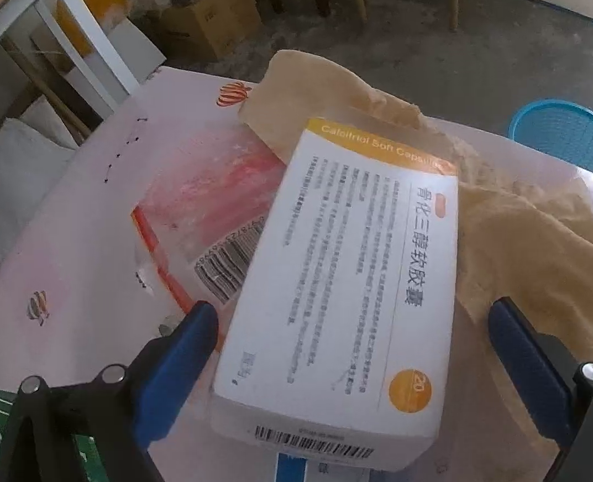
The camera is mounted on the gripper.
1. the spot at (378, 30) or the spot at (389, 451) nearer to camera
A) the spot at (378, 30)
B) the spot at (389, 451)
B)
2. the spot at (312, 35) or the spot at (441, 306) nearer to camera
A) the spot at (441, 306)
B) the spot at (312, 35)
A)
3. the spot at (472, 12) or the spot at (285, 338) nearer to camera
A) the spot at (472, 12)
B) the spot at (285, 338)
B)
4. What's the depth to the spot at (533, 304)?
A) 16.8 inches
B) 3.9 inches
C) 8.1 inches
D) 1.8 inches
B)
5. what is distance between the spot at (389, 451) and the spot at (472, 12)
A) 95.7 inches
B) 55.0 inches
B)
